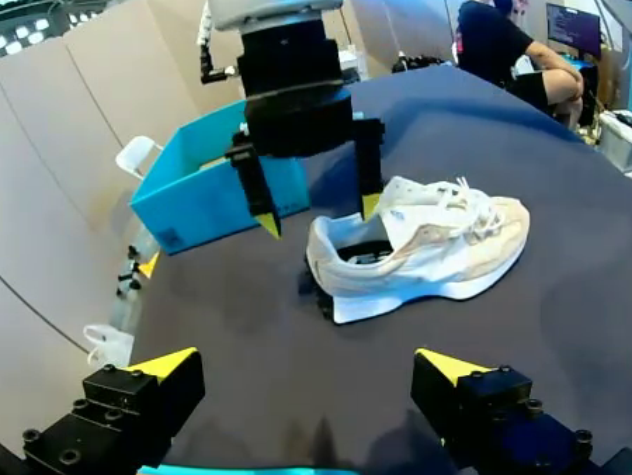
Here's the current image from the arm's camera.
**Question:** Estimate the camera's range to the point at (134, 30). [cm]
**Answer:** 171.6cm

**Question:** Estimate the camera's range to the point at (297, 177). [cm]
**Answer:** 47.8cm

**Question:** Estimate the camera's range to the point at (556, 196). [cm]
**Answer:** 36.9cm

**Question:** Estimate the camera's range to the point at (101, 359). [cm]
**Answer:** 110.6cm

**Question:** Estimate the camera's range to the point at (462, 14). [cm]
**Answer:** 101.6cm

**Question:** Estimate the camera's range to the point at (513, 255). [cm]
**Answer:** 29.4cm

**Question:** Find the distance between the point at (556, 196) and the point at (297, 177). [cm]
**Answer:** 44.4cm

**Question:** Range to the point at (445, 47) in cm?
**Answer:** 176.8cm

